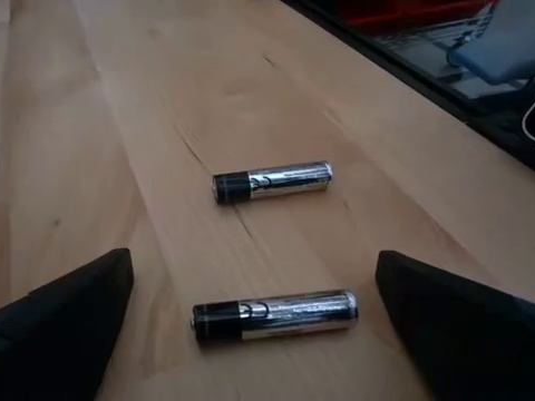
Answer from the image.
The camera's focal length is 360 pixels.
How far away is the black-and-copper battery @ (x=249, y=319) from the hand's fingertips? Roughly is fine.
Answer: 2 centimetres
